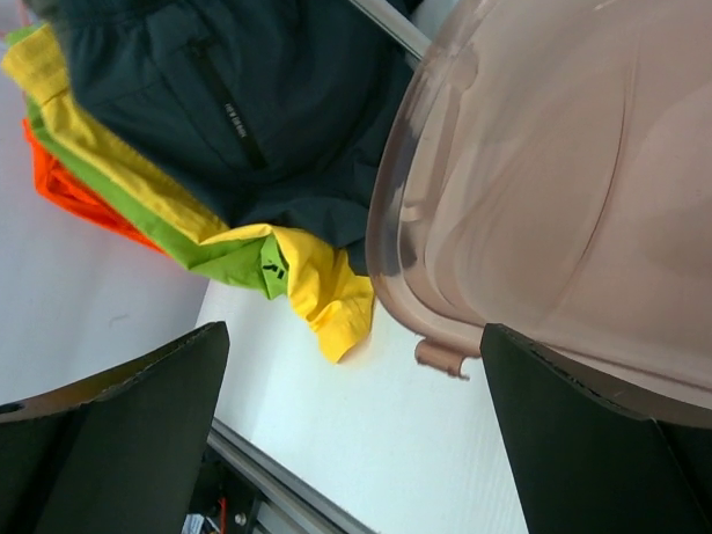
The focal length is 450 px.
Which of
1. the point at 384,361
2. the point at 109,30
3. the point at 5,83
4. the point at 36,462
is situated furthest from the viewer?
the point at 5,83

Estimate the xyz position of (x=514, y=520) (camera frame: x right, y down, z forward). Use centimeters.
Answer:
(12.2, 19.5, 33.0)

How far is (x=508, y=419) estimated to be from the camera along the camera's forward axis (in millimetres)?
129

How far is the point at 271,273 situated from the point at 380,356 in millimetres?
173

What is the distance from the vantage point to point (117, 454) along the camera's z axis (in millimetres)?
86

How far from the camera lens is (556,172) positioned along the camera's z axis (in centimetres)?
37.3

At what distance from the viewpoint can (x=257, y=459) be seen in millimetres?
570

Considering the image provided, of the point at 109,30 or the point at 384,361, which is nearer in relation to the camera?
the point at 109,30

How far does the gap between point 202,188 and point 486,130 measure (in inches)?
10.66

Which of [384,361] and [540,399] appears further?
[384,361]

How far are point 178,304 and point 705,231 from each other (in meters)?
0.822

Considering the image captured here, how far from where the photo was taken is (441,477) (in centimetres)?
38.3

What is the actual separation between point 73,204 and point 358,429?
543 millimetres

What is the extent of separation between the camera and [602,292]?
1.033 feet

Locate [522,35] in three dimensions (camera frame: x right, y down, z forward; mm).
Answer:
(145, -202, 377)

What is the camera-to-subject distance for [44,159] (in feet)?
1.984

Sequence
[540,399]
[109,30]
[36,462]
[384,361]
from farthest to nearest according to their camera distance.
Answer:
[384,361]
[109,30]
[540,399]
[36,462]

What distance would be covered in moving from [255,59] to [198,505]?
1.743 feet

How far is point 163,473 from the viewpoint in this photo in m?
0.107

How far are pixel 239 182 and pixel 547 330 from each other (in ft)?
1.033

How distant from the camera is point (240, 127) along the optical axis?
392 mm

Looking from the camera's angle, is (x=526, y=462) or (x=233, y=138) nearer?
(x=526, y=462)

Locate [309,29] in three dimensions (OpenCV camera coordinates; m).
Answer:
(-0.046, -0.233, 0.425)
